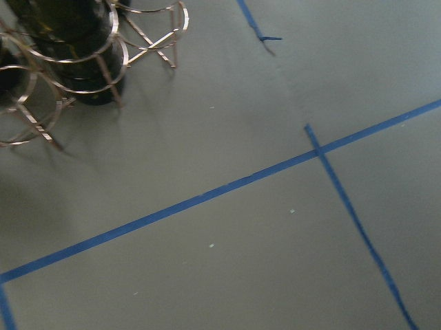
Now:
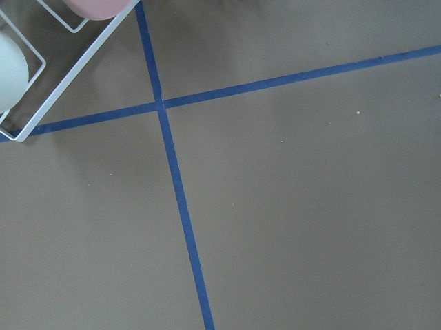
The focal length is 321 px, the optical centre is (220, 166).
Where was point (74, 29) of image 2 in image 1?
out of view
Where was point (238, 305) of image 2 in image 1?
out of view
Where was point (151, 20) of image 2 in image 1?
out of view
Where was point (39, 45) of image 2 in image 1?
out of view
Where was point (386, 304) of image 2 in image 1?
out of view
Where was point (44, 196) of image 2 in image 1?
out of view
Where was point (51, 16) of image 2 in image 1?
out of view
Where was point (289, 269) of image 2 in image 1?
out of view
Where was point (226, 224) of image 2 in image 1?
out of view
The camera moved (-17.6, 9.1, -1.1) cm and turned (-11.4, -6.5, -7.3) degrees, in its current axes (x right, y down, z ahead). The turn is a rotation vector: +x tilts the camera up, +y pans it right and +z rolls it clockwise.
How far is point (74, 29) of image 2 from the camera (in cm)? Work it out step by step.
Same point in image 1: out of view, so can't triangulate
Depth by eye ≈ 34.6 cm
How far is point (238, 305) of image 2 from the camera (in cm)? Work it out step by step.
Same point in image 1: out of view, so can't triangulate
Depth by eye ≈ 35.0 cm
